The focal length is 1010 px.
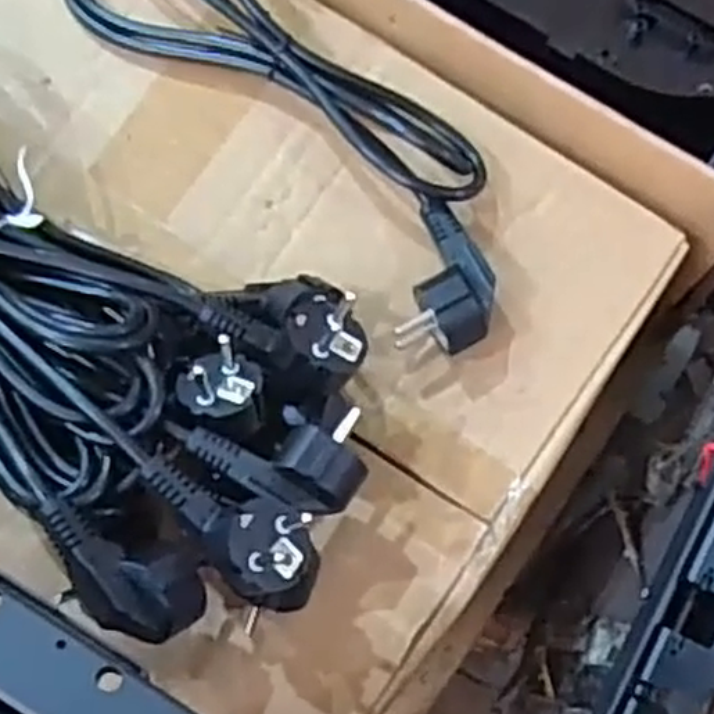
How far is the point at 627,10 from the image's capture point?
54.8 centimetres

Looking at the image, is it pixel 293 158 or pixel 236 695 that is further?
pixel 293 158

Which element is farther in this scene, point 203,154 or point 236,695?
point 203,154

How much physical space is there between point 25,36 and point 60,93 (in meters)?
0.036

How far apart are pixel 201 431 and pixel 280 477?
3.8 centimetres

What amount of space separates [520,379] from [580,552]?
0.150 m

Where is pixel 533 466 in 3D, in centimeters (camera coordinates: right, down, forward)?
(8.1, 5.1, 46.1)

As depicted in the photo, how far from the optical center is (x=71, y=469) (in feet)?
1.374

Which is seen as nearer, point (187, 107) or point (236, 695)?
point (236, 695)

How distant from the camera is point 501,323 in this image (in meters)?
0.480

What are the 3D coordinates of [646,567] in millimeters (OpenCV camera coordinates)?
(151, 110, 521)

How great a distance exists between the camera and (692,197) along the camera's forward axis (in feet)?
1.557

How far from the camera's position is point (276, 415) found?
451 mm

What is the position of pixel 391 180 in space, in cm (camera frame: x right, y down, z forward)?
(1.7, -8.5, 49.3)

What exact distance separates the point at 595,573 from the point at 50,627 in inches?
12.17

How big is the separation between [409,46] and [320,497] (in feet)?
0.780

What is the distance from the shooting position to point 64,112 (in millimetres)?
517

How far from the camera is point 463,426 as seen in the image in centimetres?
47.1

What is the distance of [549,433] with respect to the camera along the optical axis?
1.520 feet

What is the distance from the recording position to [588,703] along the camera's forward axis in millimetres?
502

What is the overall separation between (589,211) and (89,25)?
10.61 inches
